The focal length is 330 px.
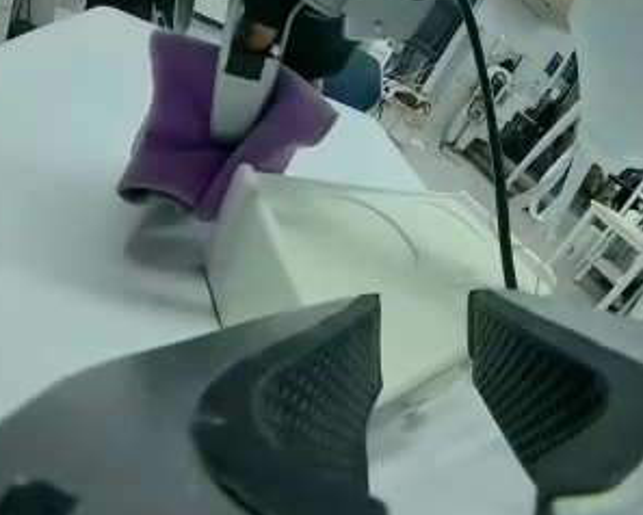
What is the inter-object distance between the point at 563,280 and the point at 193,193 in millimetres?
3146

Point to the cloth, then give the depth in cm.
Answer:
(178, 115), 18.8 cm

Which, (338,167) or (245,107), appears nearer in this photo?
(245,107)

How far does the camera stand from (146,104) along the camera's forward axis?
0.346 meters

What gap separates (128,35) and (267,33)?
46.2 centimetres

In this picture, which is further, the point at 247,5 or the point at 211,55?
the point at 211,55

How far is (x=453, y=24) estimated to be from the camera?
12.376 feet

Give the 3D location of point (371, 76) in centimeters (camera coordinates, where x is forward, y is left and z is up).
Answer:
(162.4, -24.1, 99.2)

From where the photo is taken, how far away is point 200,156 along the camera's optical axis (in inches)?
8.26

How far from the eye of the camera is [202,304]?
23.1 cm

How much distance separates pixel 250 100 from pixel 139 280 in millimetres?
134

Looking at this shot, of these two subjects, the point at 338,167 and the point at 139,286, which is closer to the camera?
the point at 139,286

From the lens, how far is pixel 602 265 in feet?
8.333

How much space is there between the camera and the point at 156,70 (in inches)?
6.70

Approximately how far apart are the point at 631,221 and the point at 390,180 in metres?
2.717

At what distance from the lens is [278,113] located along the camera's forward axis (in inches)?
7.61

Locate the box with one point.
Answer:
[373,256]

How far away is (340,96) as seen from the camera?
164.9 centimetres

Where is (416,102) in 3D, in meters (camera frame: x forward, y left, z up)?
(2.921, -0.914, 1.522)
